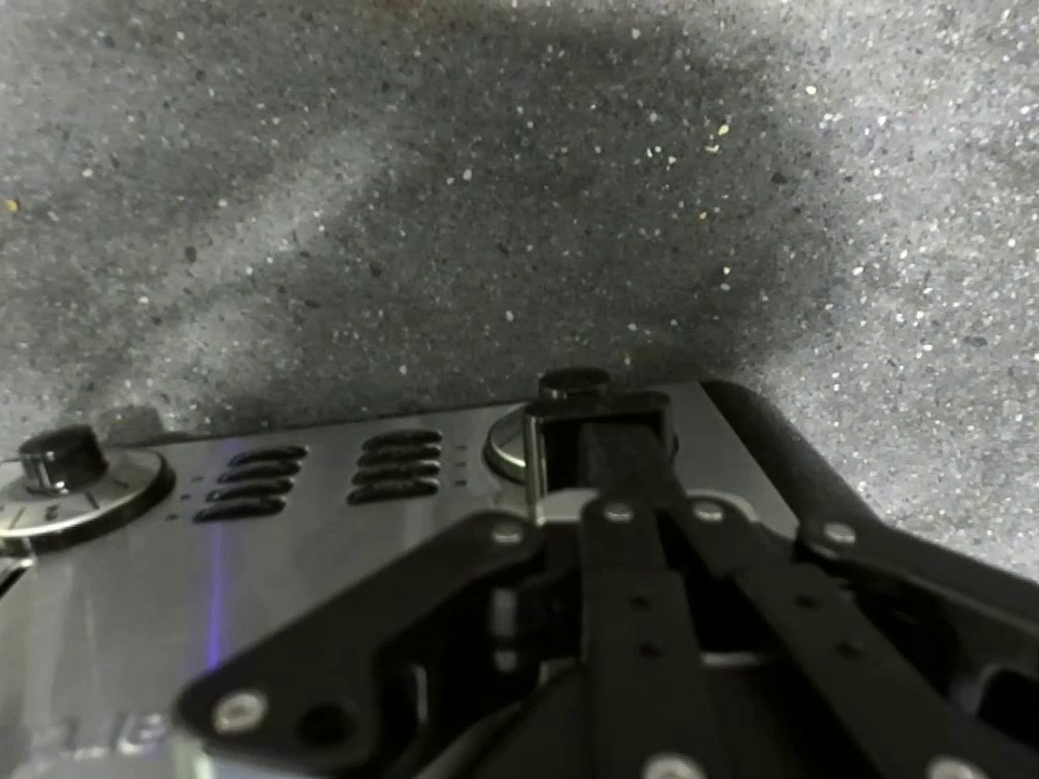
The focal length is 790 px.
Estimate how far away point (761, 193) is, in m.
0.232
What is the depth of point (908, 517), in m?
0.277
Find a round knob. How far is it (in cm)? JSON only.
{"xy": [62, 476], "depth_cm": 20.5}
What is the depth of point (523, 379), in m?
0.251
